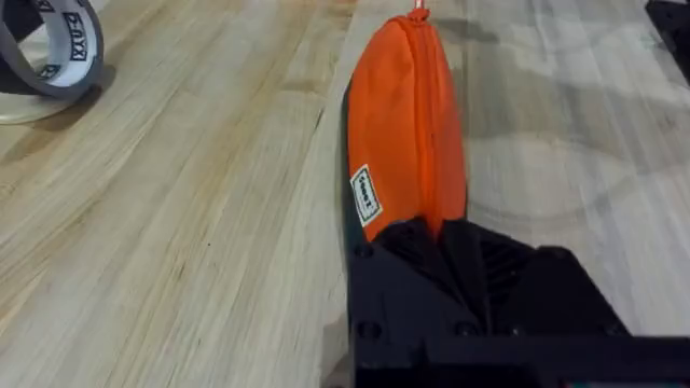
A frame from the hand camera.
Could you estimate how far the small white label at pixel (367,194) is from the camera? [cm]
24.8
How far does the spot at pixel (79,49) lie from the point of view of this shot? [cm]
33.7
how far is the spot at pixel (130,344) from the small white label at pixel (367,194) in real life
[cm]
16.5
